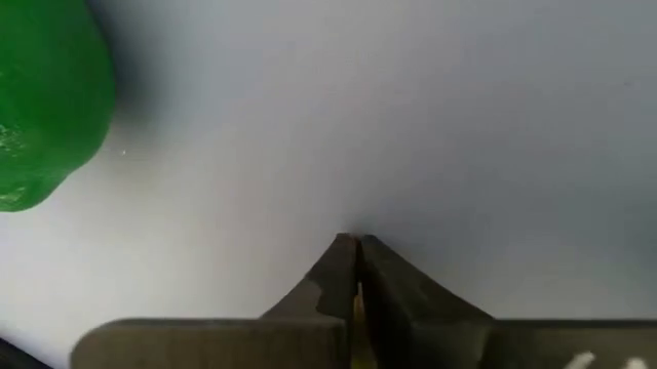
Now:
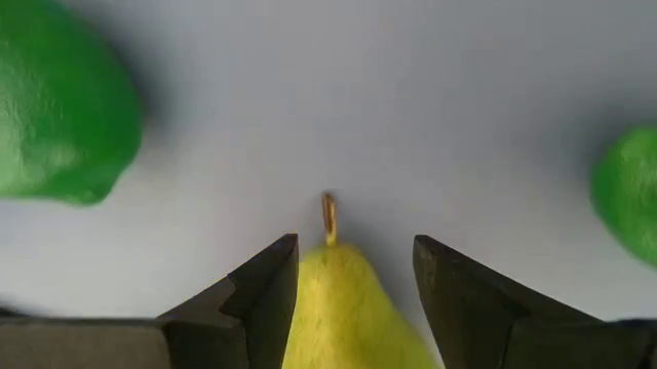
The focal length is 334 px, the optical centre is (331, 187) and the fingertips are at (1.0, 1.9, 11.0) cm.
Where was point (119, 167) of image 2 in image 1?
[70, 166]
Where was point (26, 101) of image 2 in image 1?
out of view
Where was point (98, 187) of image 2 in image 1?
[33, 187]
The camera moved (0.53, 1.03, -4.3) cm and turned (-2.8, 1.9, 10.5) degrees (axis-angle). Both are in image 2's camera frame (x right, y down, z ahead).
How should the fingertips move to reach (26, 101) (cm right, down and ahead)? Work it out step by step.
Same point in image 1: out of view, so can't triangulate
Depth by eye: about 10.4 cm
Right of the camera = (x - centre x) * depth / focal length = (26 - 331) * 10.4 / 334 = -9.5 cm
Down from the camera = (y - centre y) * depth / focal length = (101 - 187) * 10.4 / 334 = -2.7 cm
From the fingertips = (right, down, depth) - fingertips = (-9.5, -2.7, 10.4) - (1.0, 1.9, 11.0) = (-10.5, -4.6, -0.6) cm
Between the fingers? no
